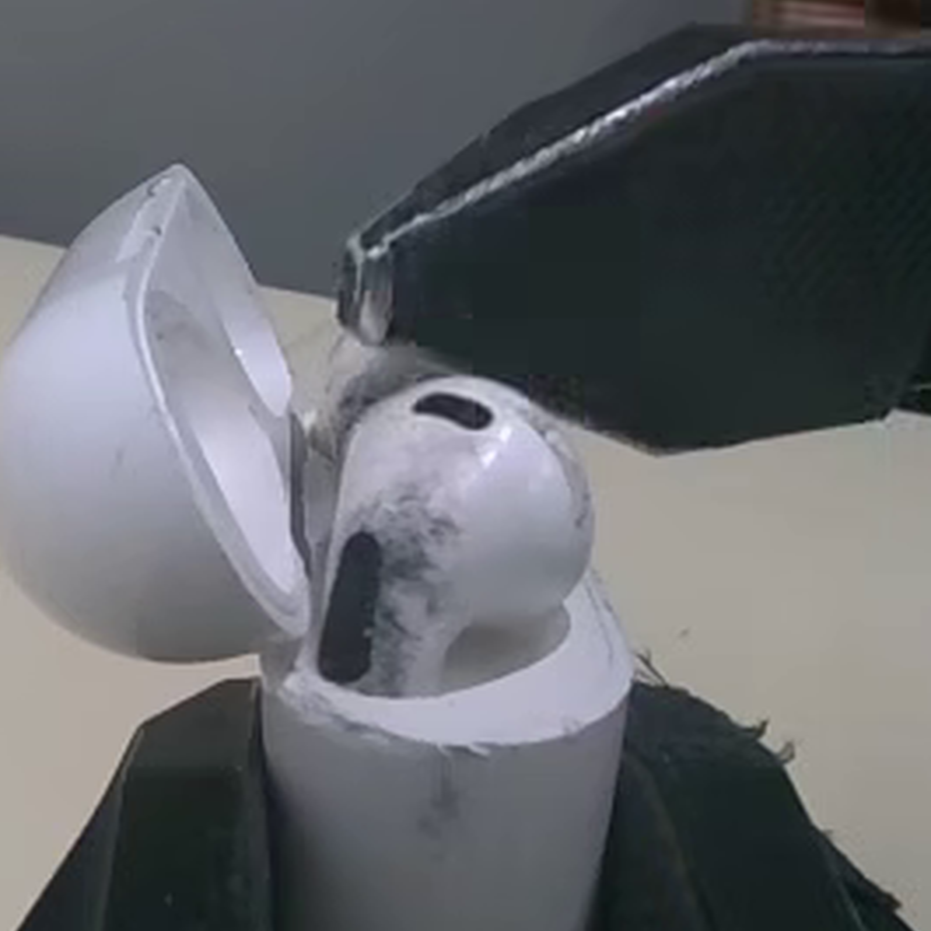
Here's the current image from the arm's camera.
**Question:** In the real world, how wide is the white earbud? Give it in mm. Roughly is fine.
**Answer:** 13mm

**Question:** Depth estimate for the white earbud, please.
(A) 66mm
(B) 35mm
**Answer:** A

